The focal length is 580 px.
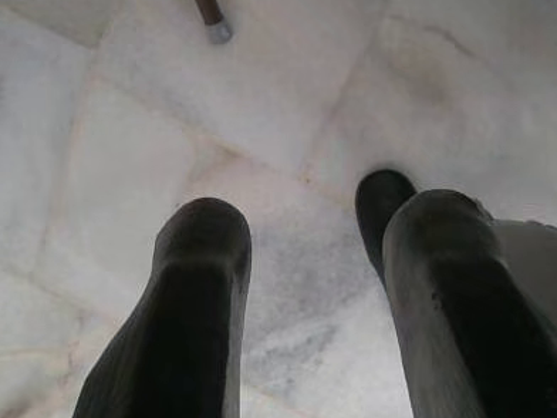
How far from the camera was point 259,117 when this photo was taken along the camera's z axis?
579 millimetres

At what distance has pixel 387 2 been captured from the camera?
0.554 m

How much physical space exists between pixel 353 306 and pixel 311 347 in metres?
0.061

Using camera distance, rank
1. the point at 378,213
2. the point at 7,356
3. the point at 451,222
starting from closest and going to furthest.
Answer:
the point at 451,222 < the point at 378,213 < the point at 7,356

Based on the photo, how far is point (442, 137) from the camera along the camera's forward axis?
1.852 ft

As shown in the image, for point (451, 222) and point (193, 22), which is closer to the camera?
point (451, 222)

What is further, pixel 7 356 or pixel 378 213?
pixel 7 356

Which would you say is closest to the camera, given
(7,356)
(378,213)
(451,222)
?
(451,222)

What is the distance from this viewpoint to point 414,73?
0.560m

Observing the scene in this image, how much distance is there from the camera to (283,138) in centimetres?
57.9

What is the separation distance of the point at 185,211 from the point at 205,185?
0.503 meters

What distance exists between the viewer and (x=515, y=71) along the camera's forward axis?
1.811 ft

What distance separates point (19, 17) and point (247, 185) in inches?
11.48

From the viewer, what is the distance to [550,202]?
1.848ft

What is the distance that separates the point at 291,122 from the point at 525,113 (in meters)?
0.225

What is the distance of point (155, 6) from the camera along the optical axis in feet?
1.882

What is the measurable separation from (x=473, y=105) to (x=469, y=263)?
1.707ft

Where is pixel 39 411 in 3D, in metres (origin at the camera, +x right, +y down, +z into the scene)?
(-0.267, 0.225, 0.646)

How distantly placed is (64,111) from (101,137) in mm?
47

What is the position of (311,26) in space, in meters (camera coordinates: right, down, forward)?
(0.032, -0.178, 0.563)

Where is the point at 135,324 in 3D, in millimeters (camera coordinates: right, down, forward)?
(-17, 14, 70)

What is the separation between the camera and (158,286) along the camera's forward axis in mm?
75
